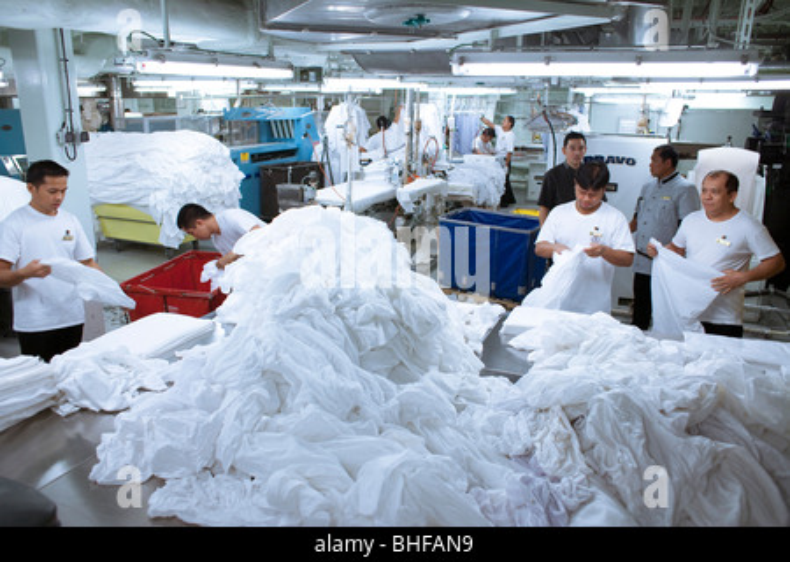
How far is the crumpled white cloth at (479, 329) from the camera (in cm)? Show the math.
Endpoints: (479, 302), (479, 355)
Physical size: about 28.8 cm
Apparent size = 355 - 302 = 53 px
Focal length: about 570 px
Depth = focal length * physical size / apparent size = 570 * 28.8 / 53 = 309.7 cm
